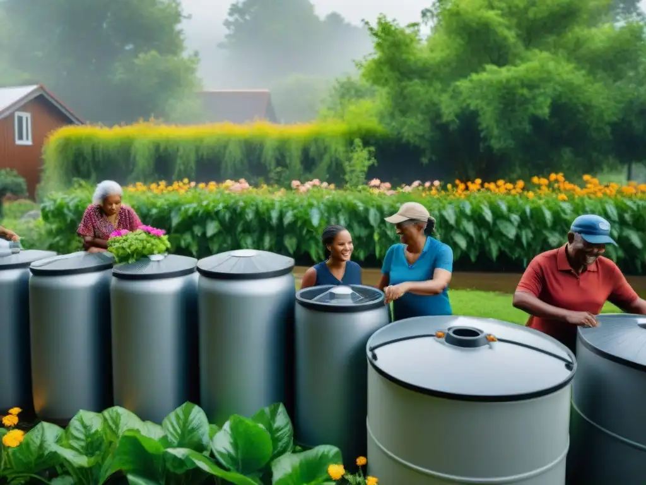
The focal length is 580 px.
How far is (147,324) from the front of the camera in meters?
3.33

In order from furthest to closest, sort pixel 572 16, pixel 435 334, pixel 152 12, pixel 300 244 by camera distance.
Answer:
pixel 152 12 > pixel 572 16 > pixel 300 244 > pixel 435 334

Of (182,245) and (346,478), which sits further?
(182,245)

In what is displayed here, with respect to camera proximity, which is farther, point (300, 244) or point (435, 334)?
point (300, 244)

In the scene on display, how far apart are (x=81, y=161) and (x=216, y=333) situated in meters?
14.4

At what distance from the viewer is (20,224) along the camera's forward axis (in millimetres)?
11086

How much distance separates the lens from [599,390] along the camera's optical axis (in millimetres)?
2566

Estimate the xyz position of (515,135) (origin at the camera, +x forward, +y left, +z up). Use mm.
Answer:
(13188, -4388, 2435)

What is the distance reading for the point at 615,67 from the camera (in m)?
14.1

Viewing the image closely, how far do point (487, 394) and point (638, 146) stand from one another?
48.7 feet

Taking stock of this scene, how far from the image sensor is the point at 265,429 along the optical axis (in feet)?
9.31

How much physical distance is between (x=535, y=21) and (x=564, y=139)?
295 centimetres

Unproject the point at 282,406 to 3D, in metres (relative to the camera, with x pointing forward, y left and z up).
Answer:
(3.01, 0.21, -0.85)

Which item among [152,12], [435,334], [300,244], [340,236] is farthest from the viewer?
[152,12]

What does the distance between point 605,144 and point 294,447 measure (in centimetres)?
1364

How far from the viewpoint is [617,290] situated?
315cm

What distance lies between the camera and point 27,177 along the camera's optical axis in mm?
24375

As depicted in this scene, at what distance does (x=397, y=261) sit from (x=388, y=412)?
1.18 meters

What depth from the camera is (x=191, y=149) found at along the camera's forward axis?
51.1 feet

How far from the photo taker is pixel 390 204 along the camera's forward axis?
26.4ft

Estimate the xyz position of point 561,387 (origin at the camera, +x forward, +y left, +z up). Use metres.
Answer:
(2.23, -0.92, -0.56)

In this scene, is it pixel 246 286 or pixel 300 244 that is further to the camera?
pixel 300 244

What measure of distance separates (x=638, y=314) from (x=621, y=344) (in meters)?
0.54
